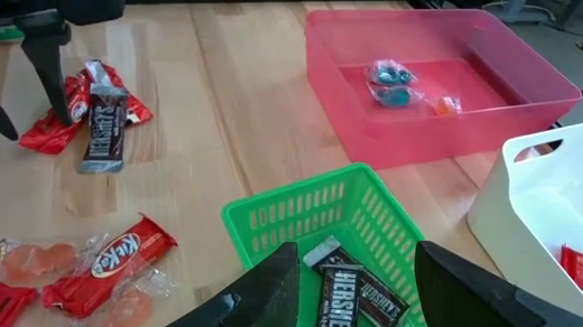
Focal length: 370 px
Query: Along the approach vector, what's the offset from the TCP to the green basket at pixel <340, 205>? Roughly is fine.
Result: Approximately 171 mm.
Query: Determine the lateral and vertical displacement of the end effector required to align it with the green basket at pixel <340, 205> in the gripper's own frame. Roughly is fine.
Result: It's 5 mm left and 49 mm down in the gripper's frame.
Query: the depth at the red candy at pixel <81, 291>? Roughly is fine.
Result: Roughly 225 mm.
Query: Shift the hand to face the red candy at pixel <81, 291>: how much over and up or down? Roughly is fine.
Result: 167 mm left and 77 mm down, roughly.
